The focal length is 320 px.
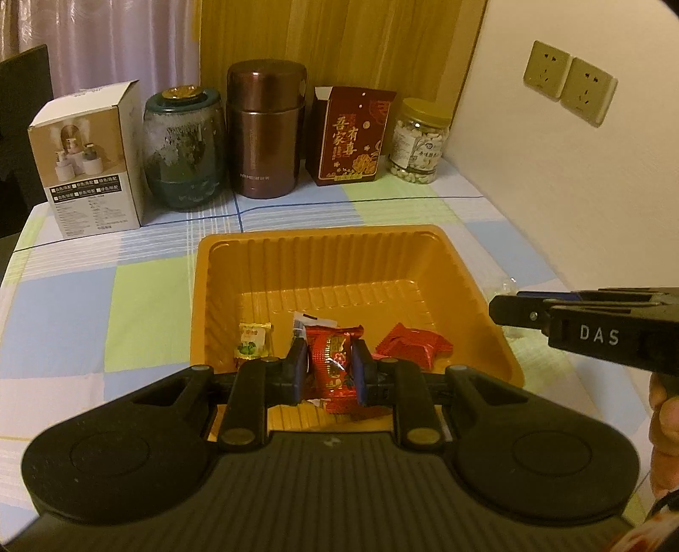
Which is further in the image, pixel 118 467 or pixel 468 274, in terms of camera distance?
pixel 468 274

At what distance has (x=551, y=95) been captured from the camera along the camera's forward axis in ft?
1.22

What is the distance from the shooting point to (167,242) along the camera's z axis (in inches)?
14.80

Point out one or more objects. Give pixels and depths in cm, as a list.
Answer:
- red packet [414,345]: 28.5 cm
- green-labelled candy [251,344]: 28.4 cm
- orange plastic tray [323,255]: 33.9 cm
- red box [352,136]: 45.5 cm
- brown canister [265,128]: 39.1 cm
- nut jar [418,142]: 50.1 cm

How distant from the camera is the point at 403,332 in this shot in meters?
0.31

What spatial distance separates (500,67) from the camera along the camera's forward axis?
0.45 m

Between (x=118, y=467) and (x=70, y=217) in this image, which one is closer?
(x=118, y=467)

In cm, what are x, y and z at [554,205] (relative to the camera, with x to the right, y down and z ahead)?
(37.4, -10.7, 43.1)

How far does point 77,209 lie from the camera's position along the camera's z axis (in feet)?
1.05

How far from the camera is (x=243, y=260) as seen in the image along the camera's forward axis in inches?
12.58

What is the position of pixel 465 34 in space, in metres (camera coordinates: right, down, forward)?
(0.261, -0.458, 0.452)

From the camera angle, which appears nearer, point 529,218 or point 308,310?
point 308,310

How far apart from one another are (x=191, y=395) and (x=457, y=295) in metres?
0.30

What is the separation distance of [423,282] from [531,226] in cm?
29.1

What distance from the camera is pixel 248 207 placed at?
44.9 cm

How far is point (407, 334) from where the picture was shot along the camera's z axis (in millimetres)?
301

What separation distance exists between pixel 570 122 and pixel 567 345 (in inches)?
17.91

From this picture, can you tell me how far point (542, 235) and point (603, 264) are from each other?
5.17 inches
